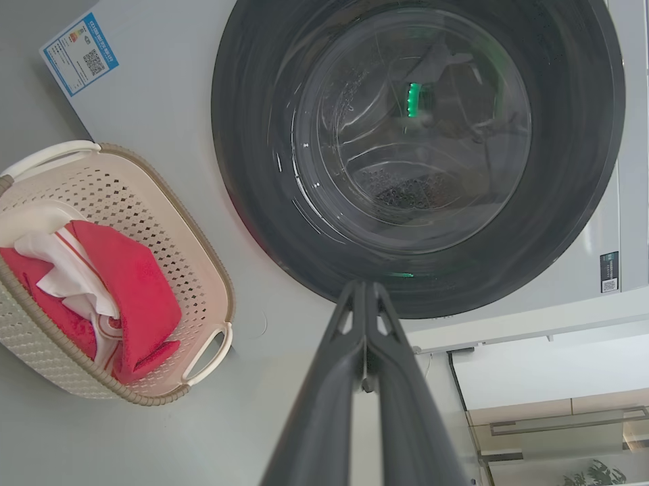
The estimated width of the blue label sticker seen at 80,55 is 6.0 cm.
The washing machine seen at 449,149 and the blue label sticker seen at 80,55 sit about 43.5 cm from each other.
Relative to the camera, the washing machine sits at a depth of 38.1 cm.
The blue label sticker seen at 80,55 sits 35.6 cm from the camera.
